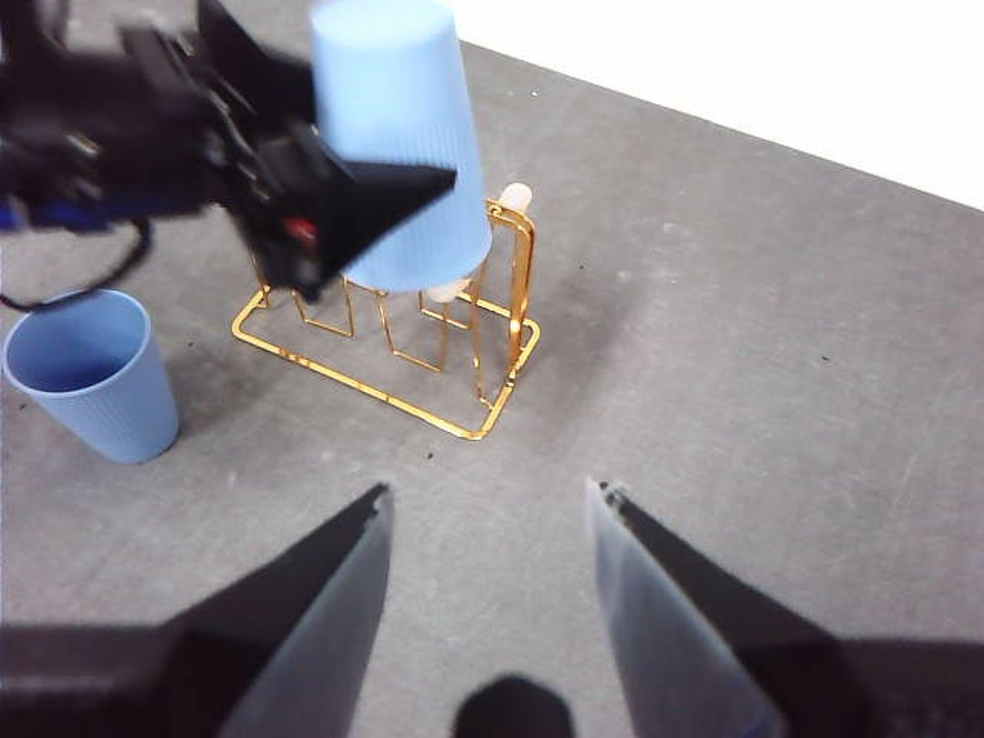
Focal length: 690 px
If I'm looking through this camera, how far away is the rack seen at (521,283)?
A) 121cm
B) 74cm
C) 28cm
D) 45cm
Answer:
D
Should the end effector go left or right so it's aligned with the held cup seen at (391,139)?
A) right
B) left
Answer:
B
In the gripper's own coordinates, how far up or down is the held cup seen at (391,139) from its approach axis?
A) up: 6cm
B) down: 6cm
Answer:
A
